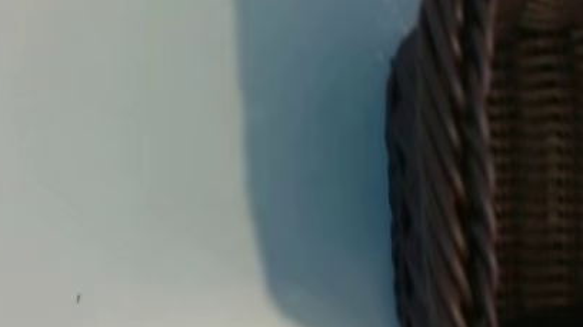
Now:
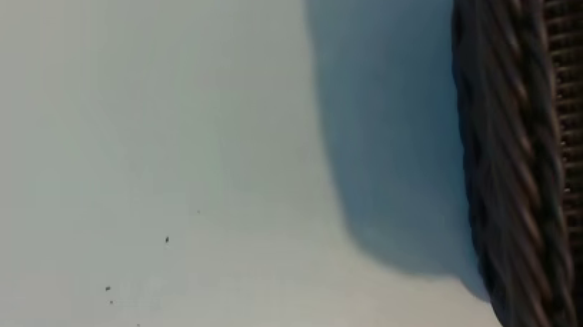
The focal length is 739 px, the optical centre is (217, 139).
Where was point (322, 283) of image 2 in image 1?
out of view
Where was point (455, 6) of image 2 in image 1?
[396, 69]
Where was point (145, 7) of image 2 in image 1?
[74, 48]
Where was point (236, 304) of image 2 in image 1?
out of view
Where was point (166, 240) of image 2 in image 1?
[81, 297]
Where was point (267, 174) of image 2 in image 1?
[193, 231]
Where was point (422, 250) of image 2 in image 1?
[347, 316]
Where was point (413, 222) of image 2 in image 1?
[340, 286]
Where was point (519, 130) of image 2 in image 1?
[454, 224]
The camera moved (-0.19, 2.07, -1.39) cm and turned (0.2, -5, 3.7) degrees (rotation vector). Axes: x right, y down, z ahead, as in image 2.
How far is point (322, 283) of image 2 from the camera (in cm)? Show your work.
Match in image 1: out of view, so can't triangulate
Estimated depth ≈ 28.7 cm
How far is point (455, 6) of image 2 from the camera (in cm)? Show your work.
Match in image 1: (396, 69)
Lens distortion: small
Corrected for the turn = (396, 69) rotated by (-0.2, 5, -3.7) degrees = (461, 56)
Parallax in y = 56 - 6 = 50 px
Pixels from centre = 56 - 139 = -83 px
Depth = (focal length · move down - pixels from centre · move ahead) / parallax = (739 · 2.07 - (-83) · (-1.39)) / 50 = (1529.73 - 115.37) / 50 = 1414.36 / 50 = 28.3 cm
